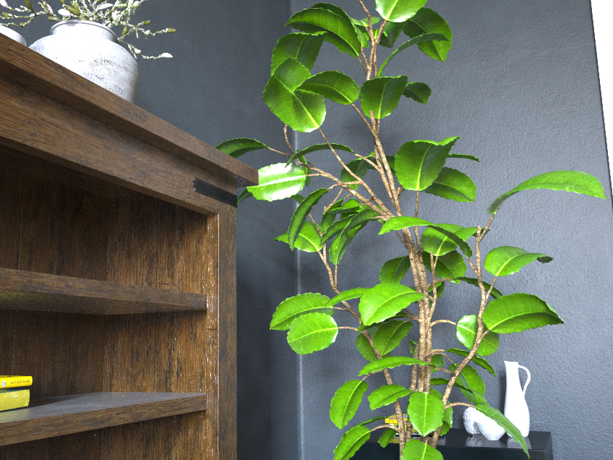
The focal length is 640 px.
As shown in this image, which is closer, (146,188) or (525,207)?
(146,188)

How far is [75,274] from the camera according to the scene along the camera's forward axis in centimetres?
160

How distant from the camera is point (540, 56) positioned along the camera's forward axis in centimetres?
275

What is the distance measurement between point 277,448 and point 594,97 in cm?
195

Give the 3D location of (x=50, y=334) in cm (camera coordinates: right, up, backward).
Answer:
(-61, -25, -151)

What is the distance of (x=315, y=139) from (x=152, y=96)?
1.17 meters

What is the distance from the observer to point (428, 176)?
175cm

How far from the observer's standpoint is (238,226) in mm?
2527

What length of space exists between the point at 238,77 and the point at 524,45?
4.06 ft

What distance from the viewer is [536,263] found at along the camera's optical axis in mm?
2625

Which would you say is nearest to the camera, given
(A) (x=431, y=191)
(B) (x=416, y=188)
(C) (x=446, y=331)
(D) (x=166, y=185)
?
(D) (x=166, y=185)

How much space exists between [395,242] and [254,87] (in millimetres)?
925

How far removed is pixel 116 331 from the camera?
167cm

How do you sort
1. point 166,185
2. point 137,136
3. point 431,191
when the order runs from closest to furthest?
1. point 137,136
2. point 166,185
3. point 431,191

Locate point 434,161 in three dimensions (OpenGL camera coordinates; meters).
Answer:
(0.34, 0.18, -1.73)

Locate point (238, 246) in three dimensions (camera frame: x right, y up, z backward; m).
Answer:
(-0.27, -0.07, -2.51)

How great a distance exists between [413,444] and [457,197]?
79 cm

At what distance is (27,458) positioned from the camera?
55.6 inches

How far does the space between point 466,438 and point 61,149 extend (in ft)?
5.89

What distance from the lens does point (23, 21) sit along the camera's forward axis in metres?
1.58

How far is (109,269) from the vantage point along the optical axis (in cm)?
171

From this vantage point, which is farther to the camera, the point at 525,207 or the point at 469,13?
the point at 469,13

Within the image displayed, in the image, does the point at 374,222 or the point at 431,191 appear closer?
the point at 431,191
